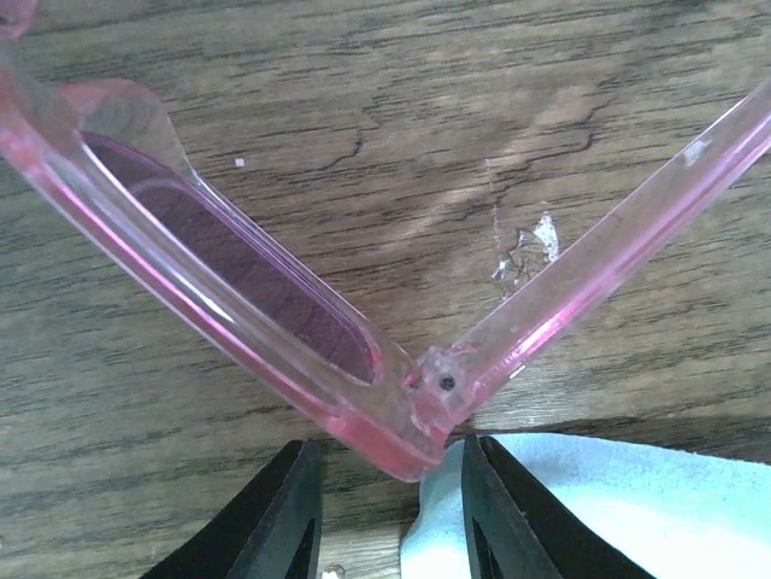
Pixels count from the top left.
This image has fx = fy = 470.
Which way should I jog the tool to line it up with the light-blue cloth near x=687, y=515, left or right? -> right
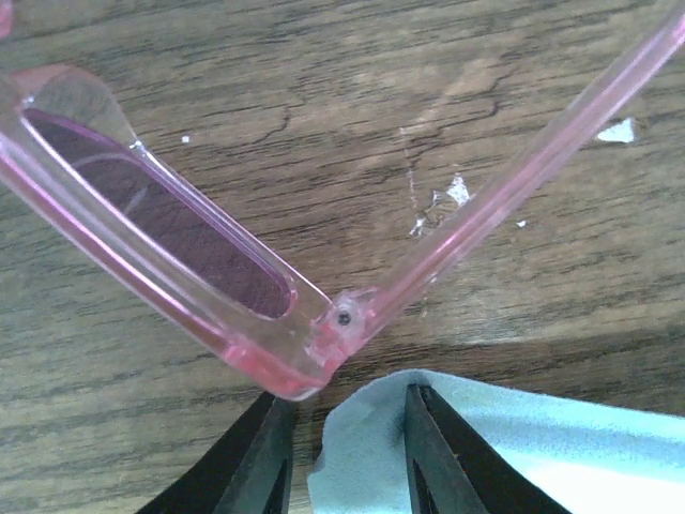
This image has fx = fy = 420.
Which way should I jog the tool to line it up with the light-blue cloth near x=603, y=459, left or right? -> right
